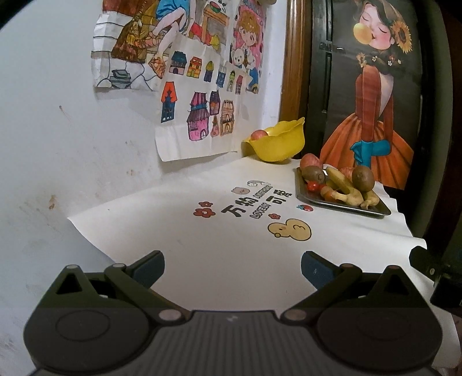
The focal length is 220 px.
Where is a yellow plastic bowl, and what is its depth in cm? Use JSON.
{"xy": [284, 141], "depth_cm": 61.0}
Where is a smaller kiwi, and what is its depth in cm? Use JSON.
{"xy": [310, 173], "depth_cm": 49.0}
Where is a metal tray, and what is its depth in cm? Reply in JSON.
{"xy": [381, 209], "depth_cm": 36.2}
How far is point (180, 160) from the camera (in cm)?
42.9
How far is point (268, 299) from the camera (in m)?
0.172
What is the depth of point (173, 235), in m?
0.245
